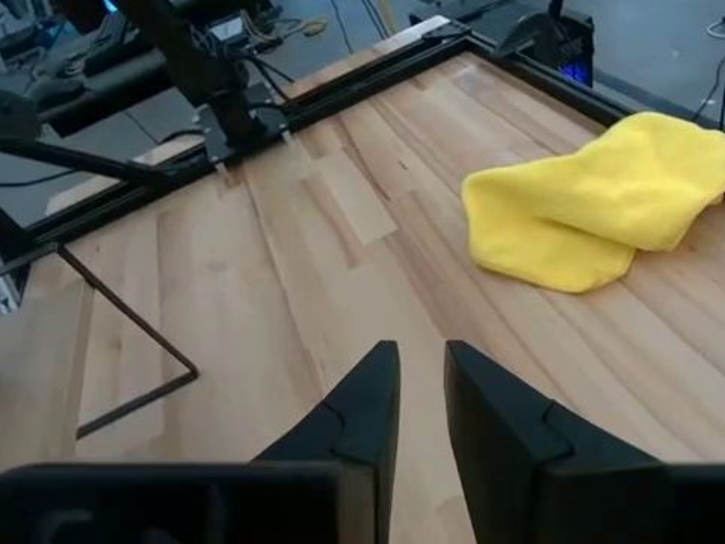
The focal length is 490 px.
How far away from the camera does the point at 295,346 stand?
449 millimetres

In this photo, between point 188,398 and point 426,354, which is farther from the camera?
point 188,398

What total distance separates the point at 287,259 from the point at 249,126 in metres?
0.281

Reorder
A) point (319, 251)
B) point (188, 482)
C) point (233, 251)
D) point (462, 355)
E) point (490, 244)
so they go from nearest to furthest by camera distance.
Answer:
point (188, 482) < point (462, 355) < point (490, 244) < point (319, 251) < point (233, 251)

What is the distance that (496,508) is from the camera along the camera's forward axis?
2.91 inches

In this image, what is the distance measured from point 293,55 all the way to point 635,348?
355.1 centimetres

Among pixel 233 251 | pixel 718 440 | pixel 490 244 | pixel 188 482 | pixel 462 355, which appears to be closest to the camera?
pixel 188 482

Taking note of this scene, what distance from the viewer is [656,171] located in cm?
40.8

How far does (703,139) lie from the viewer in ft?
1.367

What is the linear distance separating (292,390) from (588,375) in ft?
0.764

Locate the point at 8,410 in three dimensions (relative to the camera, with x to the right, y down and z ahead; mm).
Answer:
(-201, 79, 284)

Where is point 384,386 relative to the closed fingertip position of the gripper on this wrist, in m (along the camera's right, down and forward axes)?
(-0.011, -0.001, -0.028)

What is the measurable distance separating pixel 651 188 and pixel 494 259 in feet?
0.454

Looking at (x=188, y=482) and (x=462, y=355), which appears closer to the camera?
(x=188, y=482)

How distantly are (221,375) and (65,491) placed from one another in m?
0.436

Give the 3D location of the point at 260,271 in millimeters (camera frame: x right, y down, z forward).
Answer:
(-111, -1, 542)

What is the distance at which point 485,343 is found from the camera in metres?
0.386

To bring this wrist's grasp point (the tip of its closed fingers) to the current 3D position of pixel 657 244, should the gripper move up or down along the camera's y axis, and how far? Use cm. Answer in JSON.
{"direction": "up", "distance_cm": 4.2}

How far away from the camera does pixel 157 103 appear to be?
42.18 inches

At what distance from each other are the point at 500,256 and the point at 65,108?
974mm

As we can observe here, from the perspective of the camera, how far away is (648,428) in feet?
0.998

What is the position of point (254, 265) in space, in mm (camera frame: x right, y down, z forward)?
(-119, -7, 552)

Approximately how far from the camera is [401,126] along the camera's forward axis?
669mm

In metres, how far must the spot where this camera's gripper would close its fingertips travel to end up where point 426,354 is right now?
0.295

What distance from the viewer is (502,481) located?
0.071m

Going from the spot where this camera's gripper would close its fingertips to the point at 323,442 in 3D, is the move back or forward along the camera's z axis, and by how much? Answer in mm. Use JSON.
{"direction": "back", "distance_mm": 46}
